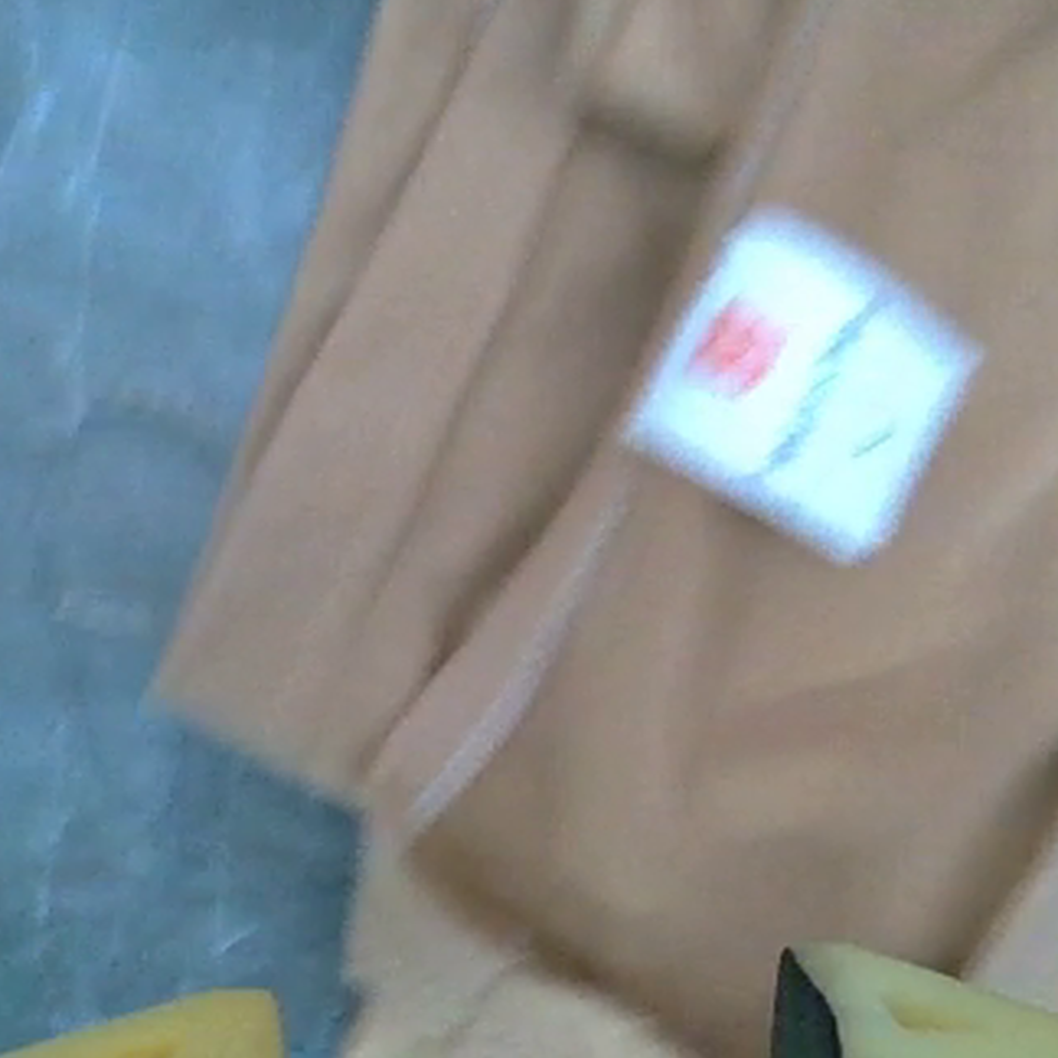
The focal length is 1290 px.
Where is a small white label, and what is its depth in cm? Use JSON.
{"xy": [804, 393], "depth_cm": 15.9}
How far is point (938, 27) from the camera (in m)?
0.171
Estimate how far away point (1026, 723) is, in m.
0.167
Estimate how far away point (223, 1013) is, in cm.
8.1
